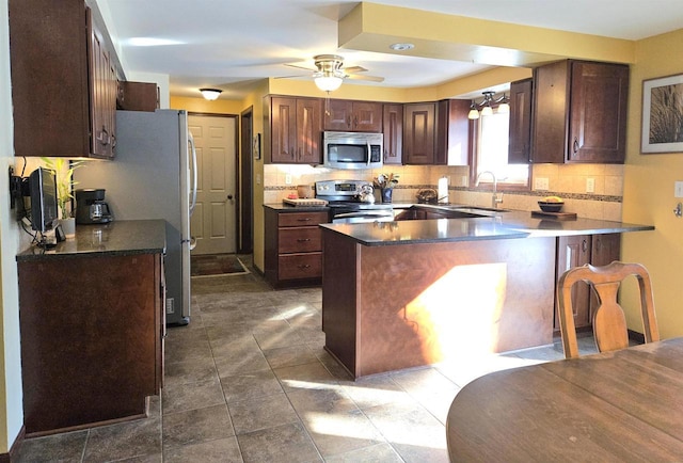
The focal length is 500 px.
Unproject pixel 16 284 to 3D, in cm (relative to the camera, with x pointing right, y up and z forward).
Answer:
(-145, -24, 223)

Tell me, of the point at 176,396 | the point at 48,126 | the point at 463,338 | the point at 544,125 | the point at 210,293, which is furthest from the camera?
the point at 210,293

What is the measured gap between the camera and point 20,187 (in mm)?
2211

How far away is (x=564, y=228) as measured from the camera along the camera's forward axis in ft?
11.3

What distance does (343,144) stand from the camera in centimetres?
577

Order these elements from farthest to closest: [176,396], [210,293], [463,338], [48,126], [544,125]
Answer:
1. [210,293]
2. [544,125]
3. [463,338]
4. [176,396]
5. [48,126]

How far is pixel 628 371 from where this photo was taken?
132cm

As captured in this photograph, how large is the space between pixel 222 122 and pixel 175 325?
13.1 ft

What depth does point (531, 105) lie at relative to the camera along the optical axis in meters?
4.02

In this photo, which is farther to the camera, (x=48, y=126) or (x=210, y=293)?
(x=210, y=293)

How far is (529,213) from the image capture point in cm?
451

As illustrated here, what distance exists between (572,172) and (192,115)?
16.8 ft

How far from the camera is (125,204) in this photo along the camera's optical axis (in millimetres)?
3820

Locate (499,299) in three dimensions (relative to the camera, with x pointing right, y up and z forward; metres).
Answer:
(1.06, -0.45, 3.33)

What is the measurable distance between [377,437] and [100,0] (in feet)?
9.46

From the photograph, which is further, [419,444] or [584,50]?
[584,50]

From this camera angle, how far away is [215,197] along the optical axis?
7.39m

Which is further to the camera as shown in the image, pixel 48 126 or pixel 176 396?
pixel 176 396

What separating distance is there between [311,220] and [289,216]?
245mm

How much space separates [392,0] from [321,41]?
3.55ft

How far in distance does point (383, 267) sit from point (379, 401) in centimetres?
76

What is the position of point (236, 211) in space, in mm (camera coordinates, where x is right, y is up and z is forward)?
(-1579, 297, 7477)

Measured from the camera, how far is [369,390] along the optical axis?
2.82 metres
